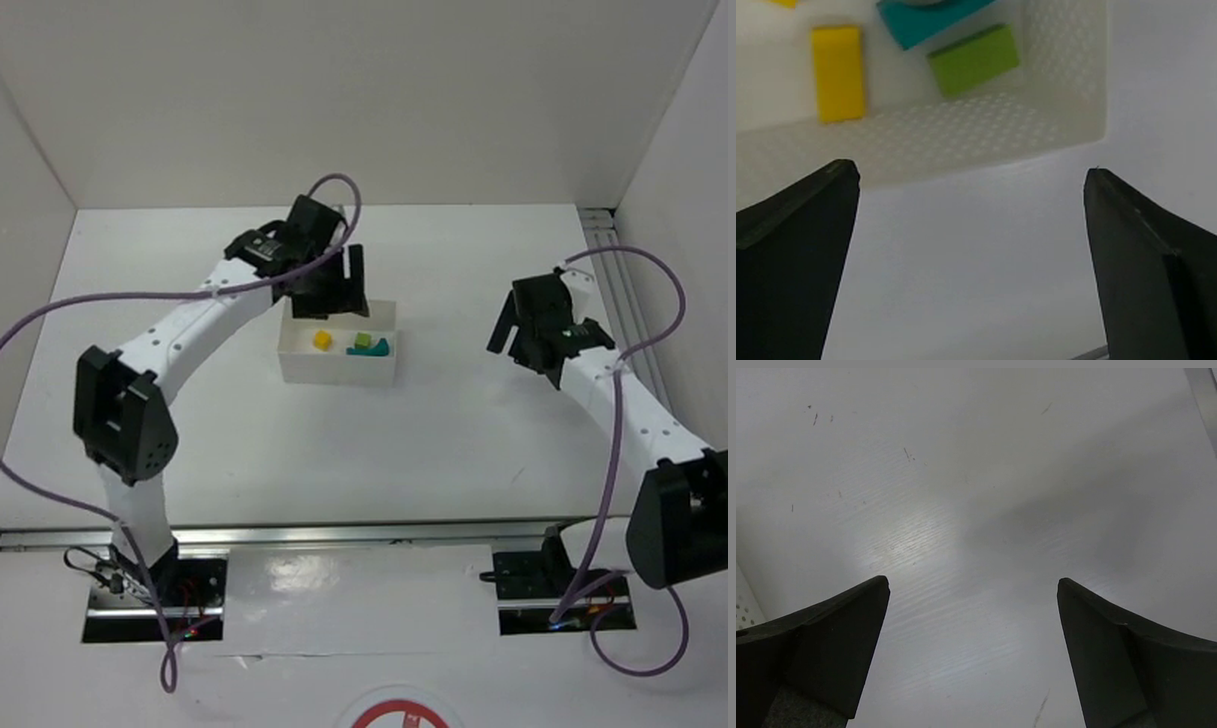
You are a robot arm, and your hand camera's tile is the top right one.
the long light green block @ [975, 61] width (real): 1.1 inches
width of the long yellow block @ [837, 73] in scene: 1.0 inches
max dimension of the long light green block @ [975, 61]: 2.0 inches
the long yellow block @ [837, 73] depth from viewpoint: 11.1 inches
